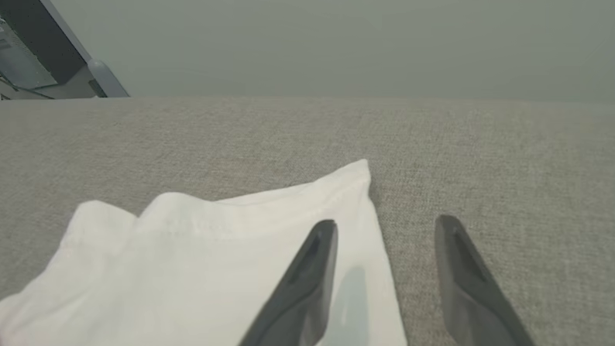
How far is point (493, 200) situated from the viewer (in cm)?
11.0

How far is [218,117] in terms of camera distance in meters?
0.20

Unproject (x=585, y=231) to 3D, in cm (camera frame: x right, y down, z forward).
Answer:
(7.6, 1.6, 9.2)

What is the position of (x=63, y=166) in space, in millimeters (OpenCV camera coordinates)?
(-115, -3, 207)

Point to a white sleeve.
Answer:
[211,289]

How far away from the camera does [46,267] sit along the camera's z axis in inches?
6.19

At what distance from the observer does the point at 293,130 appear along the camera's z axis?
0.17 m

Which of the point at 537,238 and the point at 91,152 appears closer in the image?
the point at 537,238

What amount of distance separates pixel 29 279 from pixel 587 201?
0.630 ft

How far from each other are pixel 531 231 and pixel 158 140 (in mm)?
170

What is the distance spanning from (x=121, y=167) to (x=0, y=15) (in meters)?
1.20

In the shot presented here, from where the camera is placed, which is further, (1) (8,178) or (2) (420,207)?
(1) (8,178)

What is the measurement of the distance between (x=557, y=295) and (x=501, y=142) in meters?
0.06

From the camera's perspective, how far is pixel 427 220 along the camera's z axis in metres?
0.12

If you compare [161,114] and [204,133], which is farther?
[161,114]

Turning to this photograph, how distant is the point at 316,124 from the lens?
171 millimetres

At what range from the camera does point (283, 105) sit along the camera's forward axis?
195 mm

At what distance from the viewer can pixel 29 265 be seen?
0.519ft
